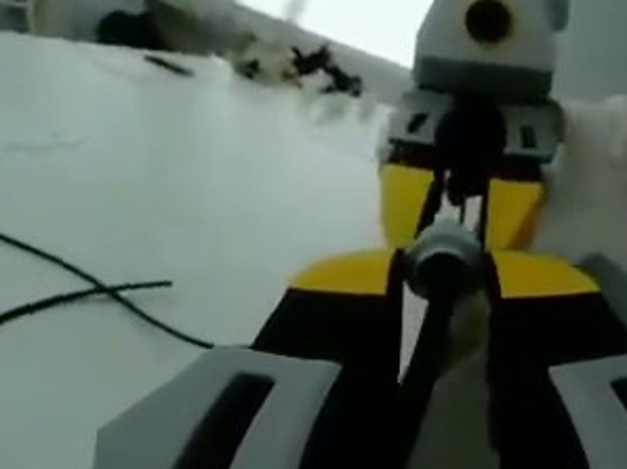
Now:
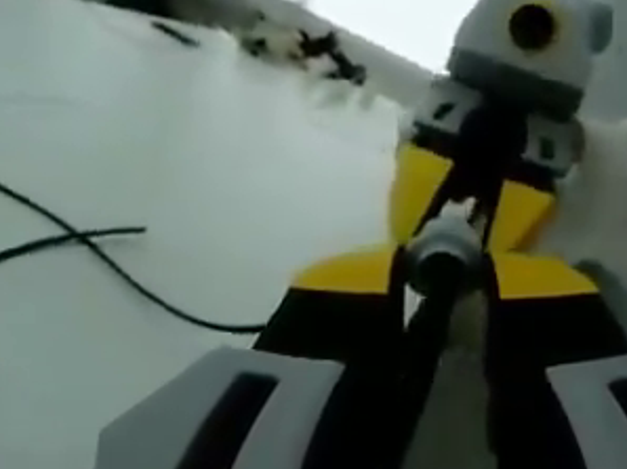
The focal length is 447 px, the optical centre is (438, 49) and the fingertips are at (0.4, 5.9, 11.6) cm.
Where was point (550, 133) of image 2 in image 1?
[529, 120]
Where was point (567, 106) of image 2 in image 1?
[539, 90]
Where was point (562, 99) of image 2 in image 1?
[533, 85]
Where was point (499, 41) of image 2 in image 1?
[459, 40]
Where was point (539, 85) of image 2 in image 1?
[507, 75]
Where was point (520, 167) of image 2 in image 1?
[505, 162]
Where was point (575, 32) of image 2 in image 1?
[532, 17]
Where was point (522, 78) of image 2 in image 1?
[489, 72]
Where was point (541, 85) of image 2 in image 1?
[509, 75]
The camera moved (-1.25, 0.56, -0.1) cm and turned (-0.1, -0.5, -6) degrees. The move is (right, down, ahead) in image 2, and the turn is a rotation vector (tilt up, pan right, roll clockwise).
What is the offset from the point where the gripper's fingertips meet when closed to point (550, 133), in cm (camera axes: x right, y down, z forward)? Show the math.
In image 1: (529, 120)
Lens distortion: small
With the camera's turn undone = (529, 120) rotated by (0.1, 0.5, 6) degrees = (525, 129)
Parallax in x = 525 - 550 = -25 px
Pixels from centre = 525 - 438 = 87 px
Depth = (focal length * move right - pixels from centre * move ahead) / parallax = (447 * (-1.25) - 87 * (-0.1)) / (-25) = (-558.75 - (-8.7)) / (-25) = -550.05 / (-25) = 22.0 cm
Right of the camera ~ 5.7 cm
Down from the camera ~ 4.3 cm
From the fingertips = (right, down, depth) - fingertips = (5.7, 4.3, 22.0) - (0.4, 5.9, 11.6) = (5.3, -1.6, 10.4) cm
Between the fingers? no
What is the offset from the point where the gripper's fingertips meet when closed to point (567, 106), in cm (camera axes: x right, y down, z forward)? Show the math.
In image 1: (539, 90)
Lens distortion: too large to triangulate
Depth ~ 24.1 cm
Right of the camera ~ 7.1 cm
Down from the camera ~ 3.2 cm
From the fingertips = (right, down, depth) - fingertips = (7.1, 3.2, 24.1) - (0.4, 5.9, 11.6) = (6.7, -2.7, 12.5) cm
Between the fingers? no
